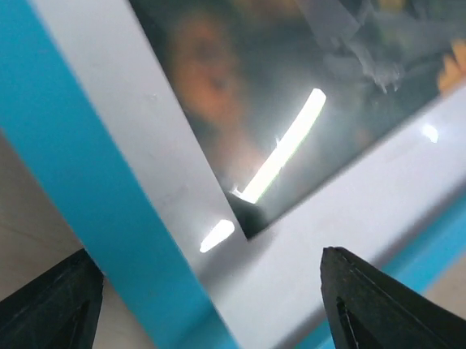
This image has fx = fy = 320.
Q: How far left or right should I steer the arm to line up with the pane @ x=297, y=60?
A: right 31 mm
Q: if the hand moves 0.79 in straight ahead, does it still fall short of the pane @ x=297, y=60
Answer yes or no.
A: yes
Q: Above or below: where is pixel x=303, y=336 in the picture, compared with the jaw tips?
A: below
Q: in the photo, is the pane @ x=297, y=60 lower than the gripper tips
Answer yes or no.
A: no
